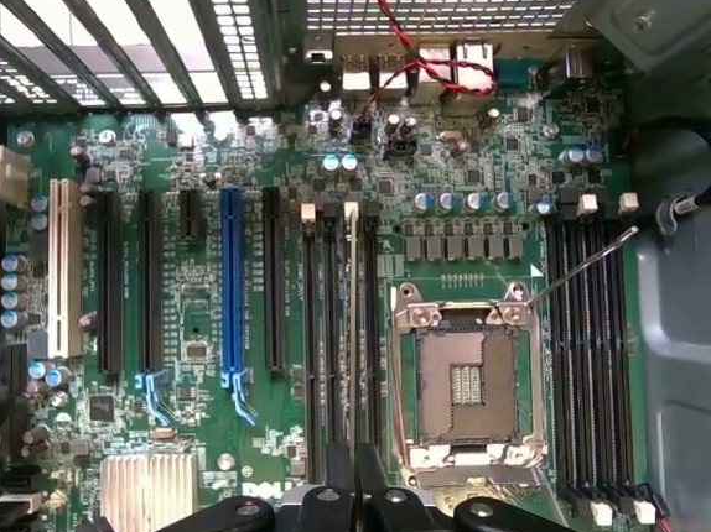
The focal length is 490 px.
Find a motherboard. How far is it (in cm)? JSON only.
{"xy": [238, 295], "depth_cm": 24.0}
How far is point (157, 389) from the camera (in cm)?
23.7
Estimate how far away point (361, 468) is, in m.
0.120
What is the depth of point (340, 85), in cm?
24.8
